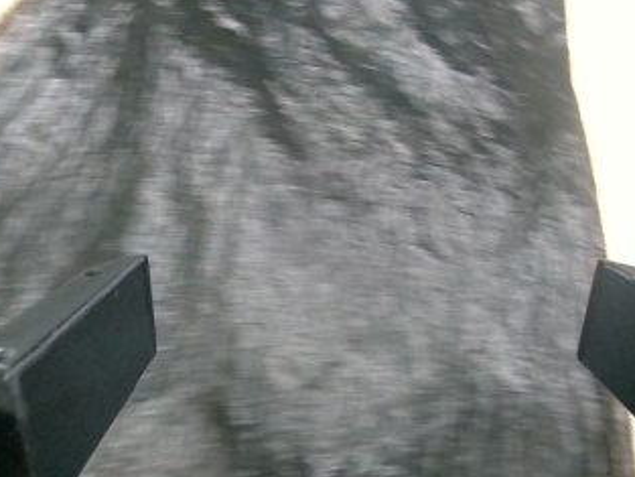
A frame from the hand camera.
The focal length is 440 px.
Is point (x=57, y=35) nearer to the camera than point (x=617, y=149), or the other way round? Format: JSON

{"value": "point (x=617, y=149)"}

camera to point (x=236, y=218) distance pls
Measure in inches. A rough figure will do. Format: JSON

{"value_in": 6}

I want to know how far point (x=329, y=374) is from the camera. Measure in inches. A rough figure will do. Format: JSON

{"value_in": 5}

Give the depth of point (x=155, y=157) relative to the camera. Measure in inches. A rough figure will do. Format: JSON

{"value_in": 6}

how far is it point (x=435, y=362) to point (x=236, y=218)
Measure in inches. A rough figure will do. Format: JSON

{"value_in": 3}

